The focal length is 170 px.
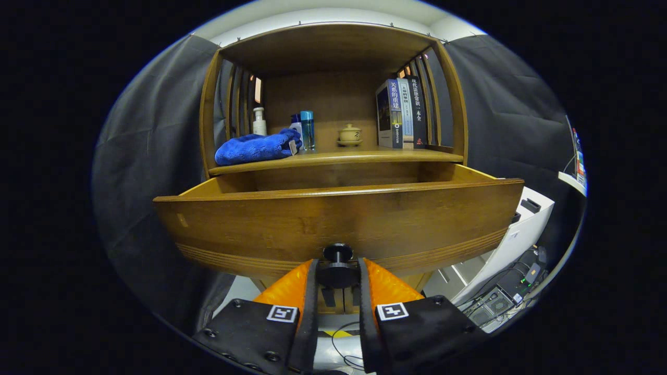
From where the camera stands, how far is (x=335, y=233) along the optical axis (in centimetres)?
14.2

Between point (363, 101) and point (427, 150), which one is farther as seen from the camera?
point (363, 101)

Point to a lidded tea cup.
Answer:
[349, 134]

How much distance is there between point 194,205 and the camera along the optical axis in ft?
0.442

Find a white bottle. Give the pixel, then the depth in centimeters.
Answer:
(259, 121), 46.4 centimeters

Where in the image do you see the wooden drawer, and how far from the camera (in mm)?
(338, 219), 138 mm

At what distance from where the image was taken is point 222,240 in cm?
14.7

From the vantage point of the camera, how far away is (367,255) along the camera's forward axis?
0.151m

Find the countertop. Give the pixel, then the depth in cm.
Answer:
(365, 154), 29.7 cm

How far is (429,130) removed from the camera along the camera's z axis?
402 millimetres

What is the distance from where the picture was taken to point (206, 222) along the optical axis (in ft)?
0.458

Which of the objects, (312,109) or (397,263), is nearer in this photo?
(397,263)

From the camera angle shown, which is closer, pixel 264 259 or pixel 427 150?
pixel 264 259

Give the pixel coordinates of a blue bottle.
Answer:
(307, 129)

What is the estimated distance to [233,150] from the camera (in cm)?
29.7

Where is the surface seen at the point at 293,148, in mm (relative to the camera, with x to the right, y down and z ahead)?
(-106, -127, 385)

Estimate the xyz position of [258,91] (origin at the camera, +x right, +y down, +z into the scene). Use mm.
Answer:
(-288, -427, 460)

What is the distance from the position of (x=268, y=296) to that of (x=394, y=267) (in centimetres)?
12.8

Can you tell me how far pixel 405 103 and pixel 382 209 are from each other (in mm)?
426

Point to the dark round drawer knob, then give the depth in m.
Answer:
[337,253], 0.136 m

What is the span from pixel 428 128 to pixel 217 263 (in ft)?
1.876

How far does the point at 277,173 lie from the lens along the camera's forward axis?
0.414m
